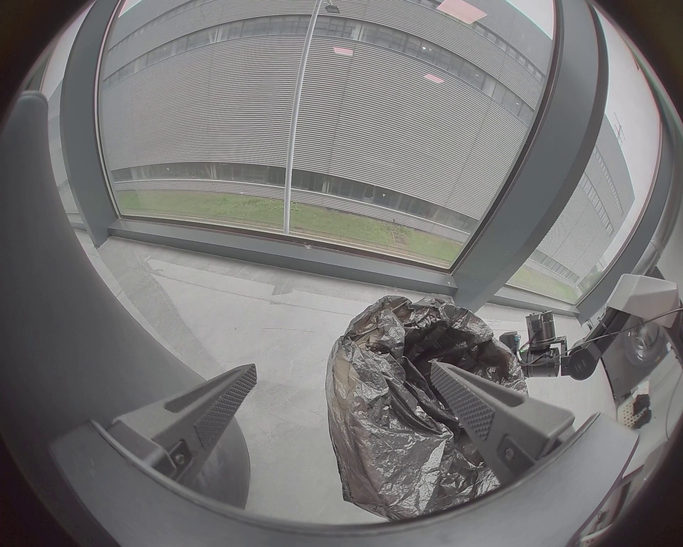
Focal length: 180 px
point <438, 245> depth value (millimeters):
549
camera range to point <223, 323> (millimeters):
367
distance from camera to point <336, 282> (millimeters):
523
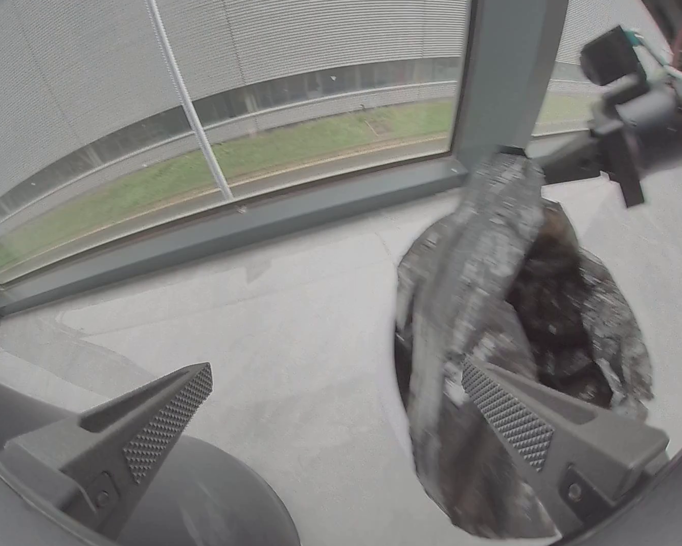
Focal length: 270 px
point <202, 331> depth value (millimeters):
429
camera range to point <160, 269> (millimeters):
496
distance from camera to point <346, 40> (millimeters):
330
